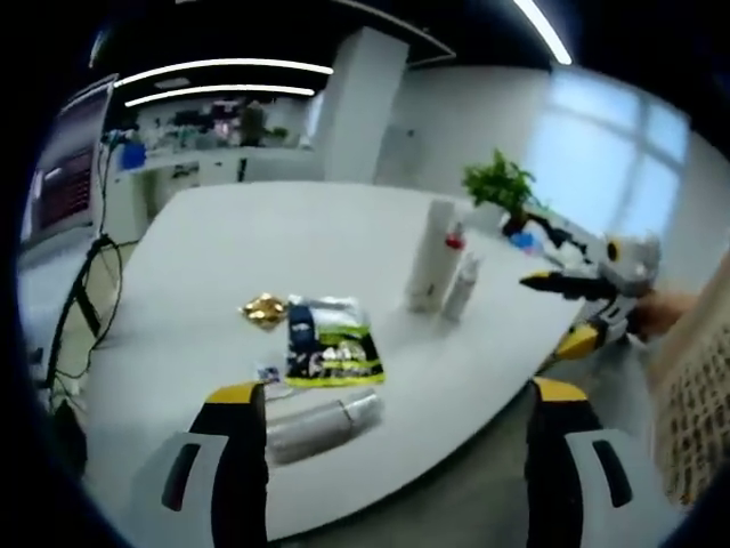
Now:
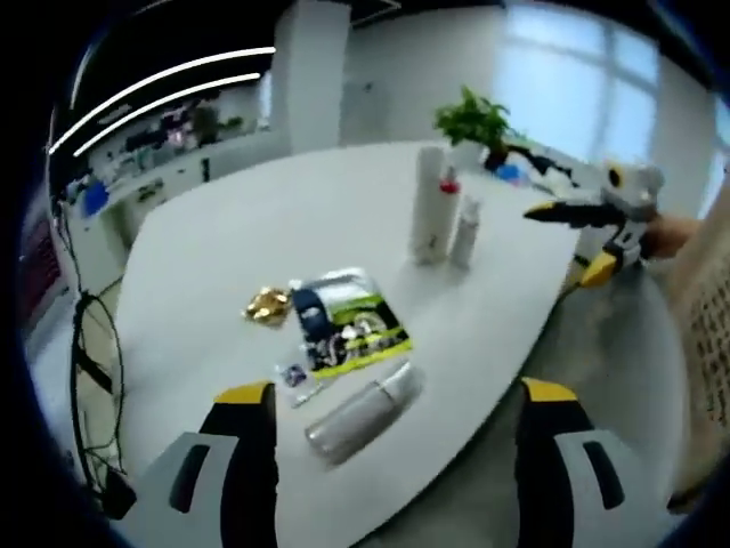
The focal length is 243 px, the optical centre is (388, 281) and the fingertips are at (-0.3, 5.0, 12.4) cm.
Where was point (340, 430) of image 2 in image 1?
[298, 434]
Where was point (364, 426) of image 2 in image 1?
[320, 436]
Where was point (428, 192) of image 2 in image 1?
[433, 243]
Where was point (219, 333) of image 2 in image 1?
[214, 320]
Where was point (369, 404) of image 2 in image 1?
[330, 419]
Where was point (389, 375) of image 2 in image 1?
[355, 399]
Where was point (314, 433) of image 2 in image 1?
[272, 428]
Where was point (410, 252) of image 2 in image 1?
[405, 297]
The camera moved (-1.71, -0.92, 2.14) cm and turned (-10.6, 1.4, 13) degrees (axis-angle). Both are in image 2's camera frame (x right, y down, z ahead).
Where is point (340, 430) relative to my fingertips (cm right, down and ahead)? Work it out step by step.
In image 1: (298, 434)
Lens distortion: too large to triangulate
Depth by eye ≈ 17.2 cm
Right of the camera ≈ -4.0 cm
Down from the camera ≈ 12.5 cm
Offset = (right, down, depth) − fingertips = (-4.0, 12.5, 17.2) − (-0.3, 5.0, 12.4) = (-3.7, 7.5, 4.8) cm
Between the fingers? no
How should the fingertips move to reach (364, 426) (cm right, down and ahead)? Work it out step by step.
In image 1: (320, 436)
Lens distortion: too large to triangulate
Depth by eye ≈ 18.1 cm
Right of the camera ≈ -2.0 cm
Down from the camera ≈ 12.5 cm
Offset = (right, down, depth) − fingertips = (-2.0, 12.5, 18.1) − (-0.3, 5.0, 12.4) = (-1.7, 7.5, 5.7) cm
Between the fingers? no
